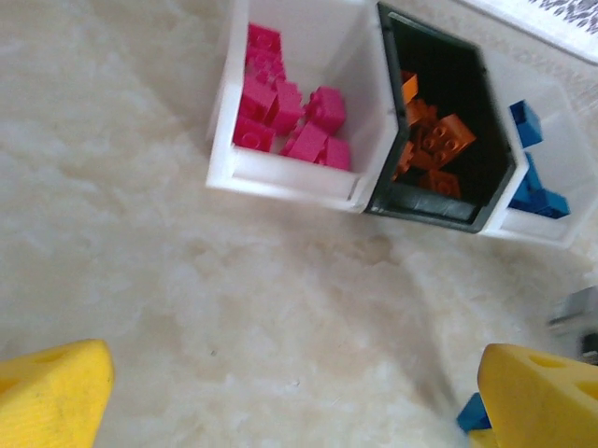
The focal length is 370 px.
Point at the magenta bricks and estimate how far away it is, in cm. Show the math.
Position in the image: (280, 112)
Opposite edges: (280, 133), (293, 83)
Apparent span = sqrt((293 - 280)**2 + (133 - 83)**2) = 52 px
True span ~ 4.2 cm
Depth = focal length * true span / apparent span = 370 * 4.2 / 52 = 29.9 cm
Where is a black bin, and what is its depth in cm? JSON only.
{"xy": [420, 200], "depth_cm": 29.5}
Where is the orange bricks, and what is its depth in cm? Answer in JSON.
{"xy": [439, 140], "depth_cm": 33.3}
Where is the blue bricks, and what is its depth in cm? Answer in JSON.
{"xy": [537, 191], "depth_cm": 36.2}
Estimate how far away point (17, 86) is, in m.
0.243
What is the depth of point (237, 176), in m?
0.243
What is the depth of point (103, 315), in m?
0.211
